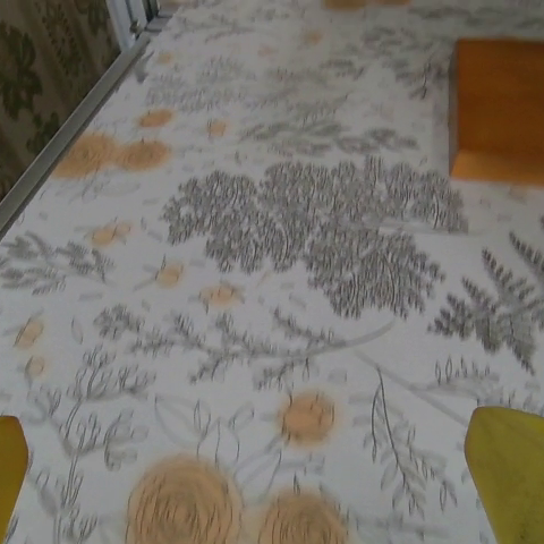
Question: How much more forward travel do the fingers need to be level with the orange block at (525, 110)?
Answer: 182 mm

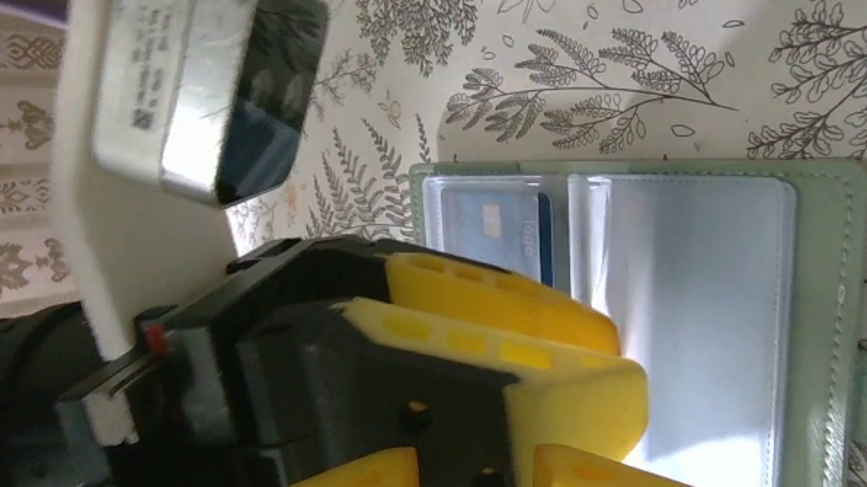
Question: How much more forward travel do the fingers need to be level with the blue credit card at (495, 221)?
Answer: 111 mm

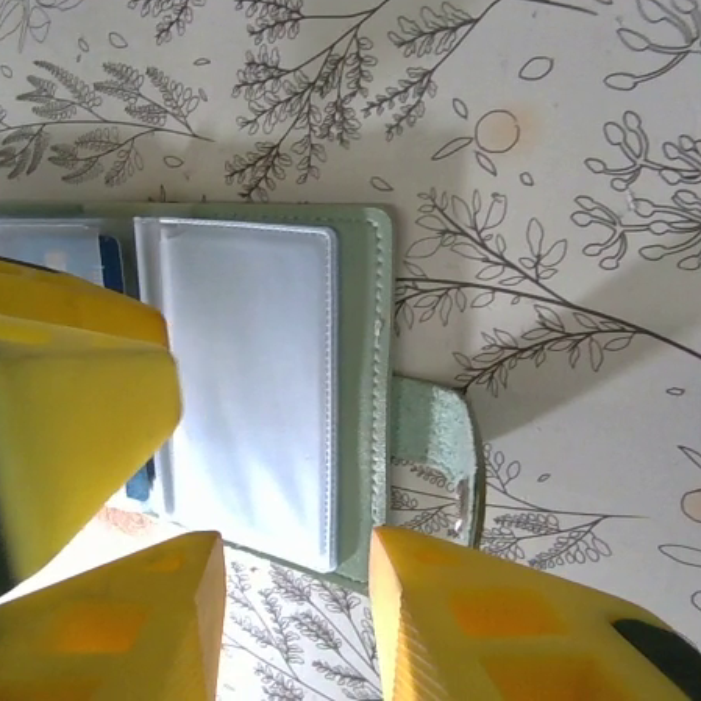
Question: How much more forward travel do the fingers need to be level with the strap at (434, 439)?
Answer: 56 mm

